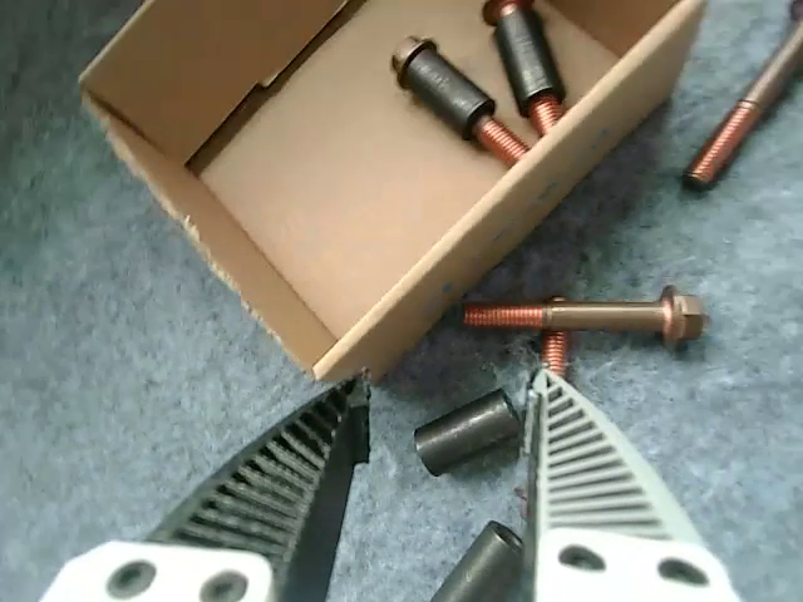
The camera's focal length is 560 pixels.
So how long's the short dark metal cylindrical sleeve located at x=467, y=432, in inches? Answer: 1.4 inches or so.
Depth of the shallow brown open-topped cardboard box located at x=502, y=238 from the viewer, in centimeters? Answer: Close to 18.9 centimeters.
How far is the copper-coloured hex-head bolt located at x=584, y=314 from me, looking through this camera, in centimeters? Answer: The copper-coloured hex-head bolt located at x=584, y=314 sits about 18.7 centimeters away.
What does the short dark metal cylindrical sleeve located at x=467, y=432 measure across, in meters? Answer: Around 0.015 meters, I'd say.
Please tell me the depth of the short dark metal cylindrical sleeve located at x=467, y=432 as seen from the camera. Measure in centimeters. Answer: Its depth is about 18.8 centimeters.
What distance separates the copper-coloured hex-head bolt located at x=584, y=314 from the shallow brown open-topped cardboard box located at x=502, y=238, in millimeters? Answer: I get 36 millimeters.
